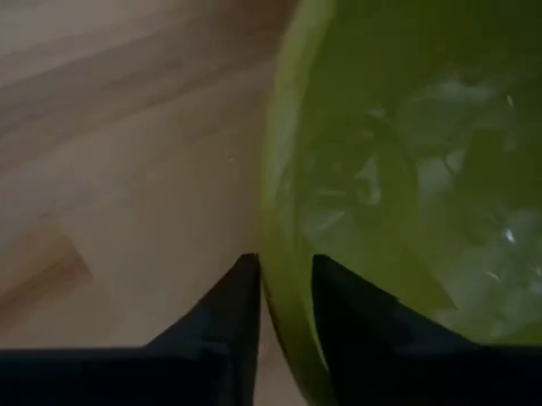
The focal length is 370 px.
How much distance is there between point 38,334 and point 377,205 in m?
0.129

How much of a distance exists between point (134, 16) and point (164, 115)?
0.041 metres

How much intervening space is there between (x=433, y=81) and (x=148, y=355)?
146 mm

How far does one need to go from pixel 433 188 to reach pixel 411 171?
12mm

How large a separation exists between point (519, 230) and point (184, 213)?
0.141m

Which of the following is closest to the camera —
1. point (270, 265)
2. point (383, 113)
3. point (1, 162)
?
point (270, 265)

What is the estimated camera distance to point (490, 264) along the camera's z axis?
15.0 centimetres

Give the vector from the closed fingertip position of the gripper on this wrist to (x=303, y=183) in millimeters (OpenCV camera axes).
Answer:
(5, -27, 18)

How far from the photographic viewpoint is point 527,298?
150 millimetres

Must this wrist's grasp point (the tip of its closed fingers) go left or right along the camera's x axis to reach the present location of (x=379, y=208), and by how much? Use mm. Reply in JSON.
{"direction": "right", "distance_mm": 35}

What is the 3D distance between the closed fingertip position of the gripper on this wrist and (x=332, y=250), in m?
0.026

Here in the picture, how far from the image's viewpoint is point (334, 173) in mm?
135

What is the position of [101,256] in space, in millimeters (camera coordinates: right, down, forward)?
(-63, 20, 132)

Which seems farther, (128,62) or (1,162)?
(128,62)

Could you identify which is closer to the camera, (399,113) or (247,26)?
(399,113)

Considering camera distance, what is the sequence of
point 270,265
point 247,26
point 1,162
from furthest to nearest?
point 247,26 → point 1,162 → point 270,265

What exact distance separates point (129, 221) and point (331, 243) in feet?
0.251

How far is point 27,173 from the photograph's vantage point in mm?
121

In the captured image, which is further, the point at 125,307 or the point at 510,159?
the point at 510,159

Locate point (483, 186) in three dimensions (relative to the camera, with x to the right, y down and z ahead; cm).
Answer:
(8.9, -0.7, 15.6)

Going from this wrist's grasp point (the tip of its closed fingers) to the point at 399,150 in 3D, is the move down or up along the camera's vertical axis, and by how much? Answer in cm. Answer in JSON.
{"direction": "up", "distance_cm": 4.1}

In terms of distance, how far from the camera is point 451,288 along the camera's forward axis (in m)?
0.143

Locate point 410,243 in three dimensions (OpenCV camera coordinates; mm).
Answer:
(54, 16, 143)

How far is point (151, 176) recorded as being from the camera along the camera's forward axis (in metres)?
0.144

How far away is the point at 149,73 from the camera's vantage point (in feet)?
0.478

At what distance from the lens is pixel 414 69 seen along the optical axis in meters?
0.138

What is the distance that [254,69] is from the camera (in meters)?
0.172
